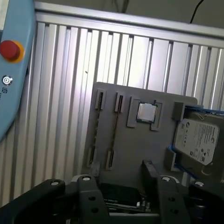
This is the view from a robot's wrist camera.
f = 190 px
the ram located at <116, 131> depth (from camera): 14 inches.
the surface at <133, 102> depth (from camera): 14 inches.
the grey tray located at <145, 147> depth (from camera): 14 inches.
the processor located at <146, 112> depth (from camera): 14 inches.
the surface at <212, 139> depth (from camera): 10 inches.
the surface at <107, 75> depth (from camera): 14 inches.
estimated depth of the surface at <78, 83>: 14 inches.
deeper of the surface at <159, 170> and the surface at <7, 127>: The surface at <159, 170>.
